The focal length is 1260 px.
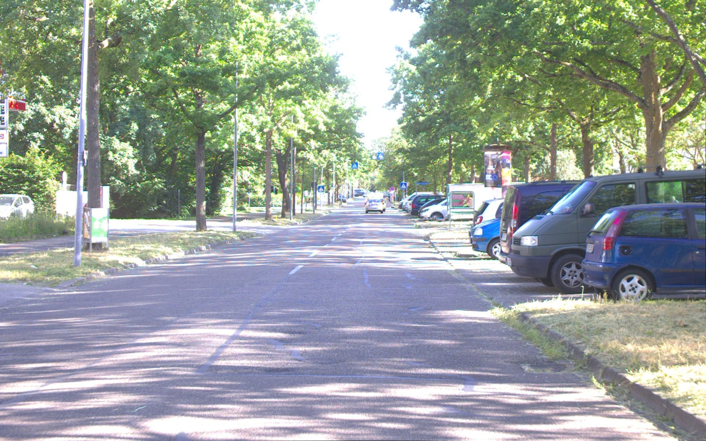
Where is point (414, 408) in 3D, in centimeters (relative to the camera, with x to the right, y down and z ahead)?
(48, 143, 939)

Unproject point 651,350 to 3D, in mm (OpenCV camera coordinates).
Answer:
(2873, 1280, 12044)

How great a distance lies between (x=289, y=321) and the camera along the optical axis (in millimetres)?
16000

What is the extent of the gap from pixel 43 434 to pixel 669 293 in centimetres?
1099

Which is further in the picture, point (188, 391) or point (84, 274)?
point (84, 274)

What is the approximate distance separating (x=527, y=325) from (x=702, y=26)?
68.0 feet

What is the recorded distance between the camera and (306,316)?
16528mm

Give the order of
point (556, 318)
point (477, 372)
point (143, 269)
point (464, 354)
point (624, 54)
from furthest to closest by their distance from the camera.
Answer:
point (624, 54) → point (143, 269) → point (556, 318) → point (464, 354) → point (477, 372)

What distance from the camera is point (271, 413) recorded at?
29.9 feet

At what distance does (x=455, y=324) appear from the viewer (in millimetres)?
15872

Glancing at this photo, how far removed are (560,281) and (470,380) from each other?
9870mm

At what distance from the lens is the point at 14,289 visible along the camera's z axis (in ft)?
76.7

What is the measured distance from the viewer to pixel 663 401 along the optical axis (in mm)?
9393

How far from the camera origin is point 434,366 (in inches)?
470

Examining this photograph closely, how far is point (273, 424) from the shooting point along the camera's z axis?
28.3 feet

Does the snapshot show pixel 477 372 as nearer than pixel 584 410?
No

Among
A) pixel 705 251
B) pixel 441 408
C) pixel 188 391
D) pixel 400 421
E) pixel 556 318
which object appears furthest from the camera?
pixel 705 251

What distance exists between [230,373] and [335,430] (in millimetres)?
2835

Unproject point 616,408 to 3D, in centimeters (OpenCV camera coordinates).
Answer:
(204, 147, 968)

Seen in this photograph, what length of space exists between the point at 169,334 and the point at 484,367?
14.4ft

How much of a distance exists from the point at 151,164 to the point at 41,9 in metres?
45.6

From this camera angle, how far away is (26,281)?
25175mm

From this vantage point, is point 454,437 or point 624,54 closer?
point 454,437
